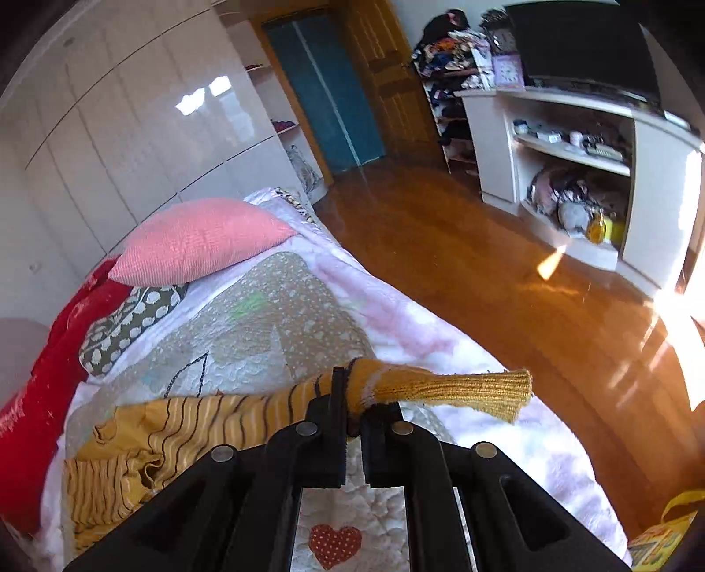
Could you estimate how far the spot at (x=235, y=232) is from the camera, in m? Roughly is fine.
Roughly 0.53 metres.
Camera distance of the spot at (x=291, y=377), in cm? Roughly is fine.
Around 29 centimetres.
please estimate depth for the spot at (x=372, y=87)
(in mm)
Roughly 2134 millimetres from the viewpoint.
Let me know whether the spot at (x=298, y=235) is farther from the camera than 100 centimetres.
no
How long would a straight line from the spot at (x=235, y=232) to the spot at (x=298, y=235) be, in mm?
About 139 millimetres apart.
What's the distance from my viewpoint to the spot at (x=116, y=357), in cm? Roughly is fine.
Roughly 53 centimetres.
